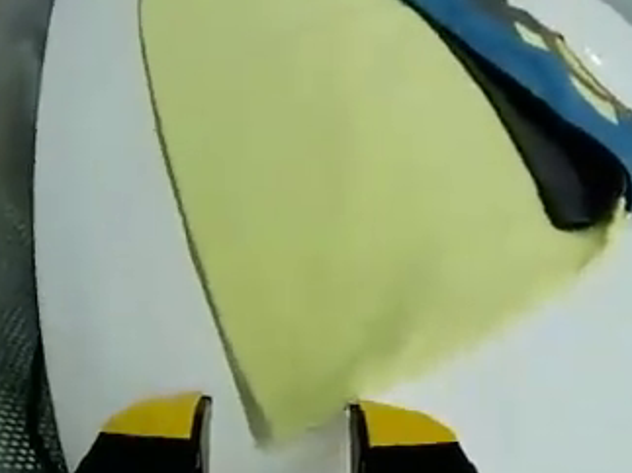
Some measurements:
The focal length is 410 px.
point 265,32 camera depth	23.9 centimeters
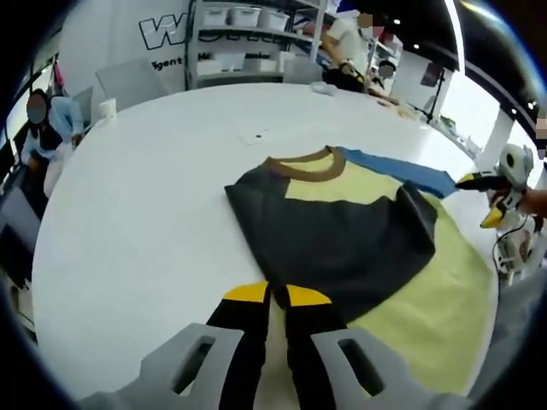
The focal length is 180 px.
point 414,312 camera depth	11.9 centimeters
